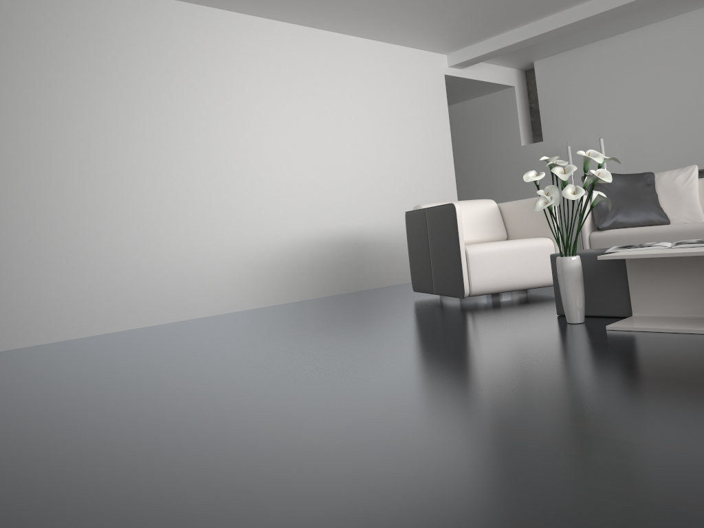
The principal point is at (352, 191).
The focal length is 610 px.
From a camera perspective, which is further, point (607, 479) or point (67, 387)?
point (67, 387)

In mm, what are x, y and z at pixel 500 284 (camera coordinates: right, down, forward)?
(947, 598, 3868)

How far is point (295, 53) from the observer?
5.54 metres

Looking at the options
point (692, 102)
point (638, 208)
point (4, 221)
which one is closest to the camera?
point (4, 221)

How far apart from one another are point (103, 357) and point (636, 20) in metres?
5.98

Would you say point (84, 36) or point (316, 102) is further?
point (316, 102)

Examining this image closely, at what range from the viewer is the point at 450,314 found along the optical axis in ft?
11.5

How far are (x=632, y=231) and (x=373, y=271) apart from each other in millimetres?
2407

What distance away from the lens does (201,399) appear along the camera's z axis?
2015mm

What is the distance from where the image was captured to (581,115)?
7.16m

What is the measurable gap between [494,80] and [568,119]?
3.31 feet

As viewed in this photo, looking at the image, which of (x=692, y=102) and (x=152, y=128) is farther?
(x=692, y=102)

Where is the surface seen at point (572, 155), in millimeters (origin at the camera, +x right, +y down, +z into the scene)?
(2641, -435, 7256)

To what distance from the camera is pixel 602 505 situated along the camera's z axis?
3.34ft

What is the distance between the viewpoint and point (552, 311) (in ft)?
10.7

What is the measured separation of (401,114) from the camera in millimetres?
6358

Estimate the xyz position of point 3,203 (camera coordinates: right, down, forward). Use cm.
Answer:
(-221, 8, 384)

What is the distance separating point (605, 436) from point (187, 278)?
3.72 m

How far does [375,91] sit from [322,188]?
4.16ft

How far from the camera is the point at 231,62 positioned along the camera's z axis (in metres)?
5.07

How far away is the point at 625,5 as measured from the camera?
5.46 m

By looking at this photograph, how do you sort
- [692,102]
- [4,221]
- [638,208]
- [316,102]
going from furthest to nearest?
1. [692,102]
2. [316,102]
3. [638,208]
4. [4,221]

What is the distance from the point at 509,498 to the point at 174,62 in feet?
14.1
